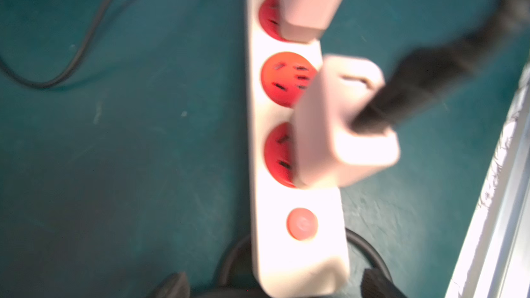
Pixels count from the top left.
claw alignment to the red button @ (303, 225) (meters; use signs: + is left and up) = -0.013, 0.010
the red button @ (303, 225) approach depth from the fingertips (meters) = 0.015
